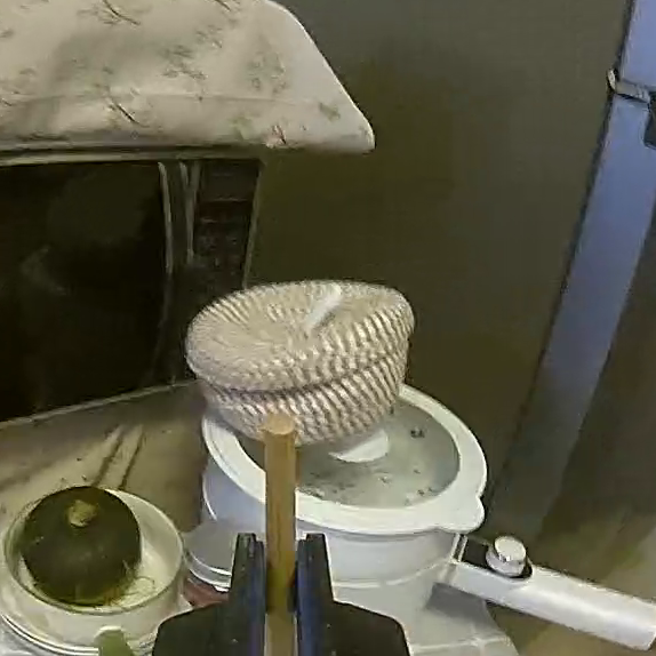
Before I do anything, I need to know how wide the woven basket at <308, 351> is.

6 inches

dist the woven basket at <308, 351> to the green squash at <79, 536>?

9 inches

